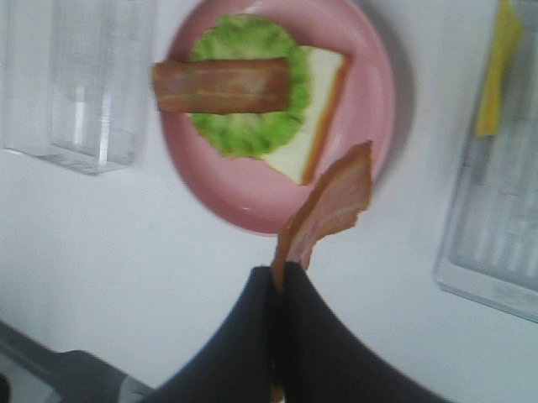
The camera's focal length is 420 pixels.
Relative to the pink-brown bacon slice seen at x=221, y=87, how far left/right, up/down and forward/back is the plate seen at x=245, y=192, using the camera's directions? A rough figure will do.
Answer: Right by 18 mm; down by 87 mm; forward by 29 mm
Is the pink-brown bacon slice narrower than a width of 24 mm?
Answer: No
